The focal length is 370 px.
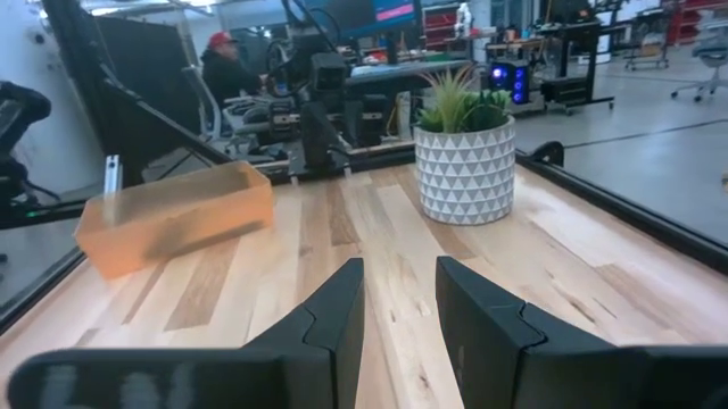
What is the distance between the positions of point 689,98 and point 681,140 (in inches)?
67.63

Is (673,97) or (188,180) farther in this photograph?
(673,97)

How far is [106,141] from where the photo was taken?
0.658m

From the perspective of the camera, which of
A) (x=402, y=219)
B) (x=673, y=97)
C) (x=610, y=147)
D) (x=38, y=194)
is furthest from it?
(x=673, y=97)

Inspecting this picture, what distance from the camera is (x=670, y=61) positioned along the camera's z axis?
16.115 feet

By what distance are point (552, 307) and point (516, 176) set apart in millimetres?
337

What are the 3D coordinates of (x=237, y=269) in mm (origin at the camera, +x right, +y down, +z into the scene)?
(-159, 79, 456)

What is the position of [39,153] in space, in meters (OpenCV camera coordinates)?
(-3.086, -0.497, 3.455)

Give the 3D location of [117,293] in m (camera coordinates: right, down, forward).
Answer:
(-0.296, 0.105, 0.438)

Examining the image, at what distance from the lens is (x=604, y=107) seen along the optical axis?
4.300 meters

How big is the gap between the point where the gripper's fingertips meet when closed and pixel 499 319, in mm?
44

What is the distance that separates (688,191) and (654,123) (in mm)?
1683

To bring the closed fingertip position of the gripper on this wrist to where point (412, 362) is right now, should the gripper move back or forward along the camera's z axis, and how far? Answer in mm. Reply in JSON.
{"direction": "forward", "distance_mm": 181}

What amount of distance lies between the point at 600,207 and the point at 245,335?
45.8 centimetres

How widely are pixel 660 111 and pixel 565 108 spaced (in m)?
0.905

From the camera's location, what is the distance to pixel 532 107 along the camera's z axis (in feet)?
14.882

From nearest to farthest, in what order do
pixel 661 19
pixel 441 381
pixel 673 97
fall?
pixel 441 381 < pixel 673 97 < pixel 661 19

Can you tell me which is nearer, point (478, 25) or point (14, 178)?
point (14, 178)

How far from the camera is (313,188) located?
690 mm

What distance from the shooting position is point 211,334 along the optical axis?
0.351 m

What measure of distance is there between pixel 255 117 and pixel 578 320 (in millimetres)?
967

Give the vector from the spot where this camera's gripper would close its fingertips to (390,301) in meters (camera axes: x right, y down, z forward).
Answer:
(0.014, 0.075, 0.254)

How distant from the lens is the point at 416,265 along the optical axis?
0.416 meters

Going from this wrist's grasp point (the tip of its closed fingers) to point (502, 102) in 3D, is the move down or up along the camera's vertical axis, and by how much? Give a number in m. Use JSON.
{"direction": "up", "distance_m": 0.144}

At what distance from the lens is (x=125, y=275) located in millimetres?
476

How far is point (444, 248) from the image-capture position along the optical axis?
443 millimetres

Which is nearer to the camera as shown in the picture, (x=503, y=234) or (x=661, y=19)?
(x=503, y=234)
